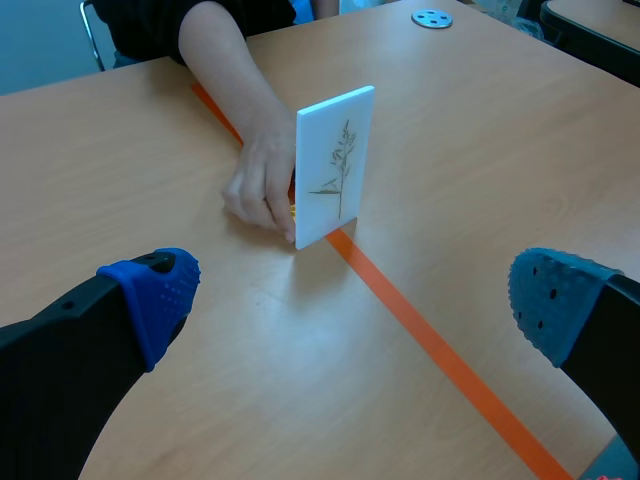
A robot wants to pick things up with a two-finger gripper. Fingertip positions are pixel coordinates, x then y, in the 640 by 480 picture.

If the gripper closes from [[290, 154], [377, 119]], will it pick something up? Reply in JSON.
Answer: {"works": true}

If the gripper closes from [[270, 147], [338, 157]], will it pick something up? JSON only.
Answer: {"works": true}

